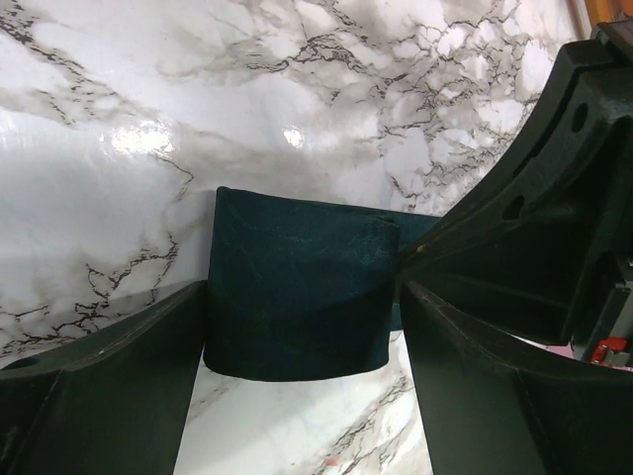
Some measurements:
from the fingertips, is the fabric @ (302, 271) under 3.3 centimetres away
Yes.
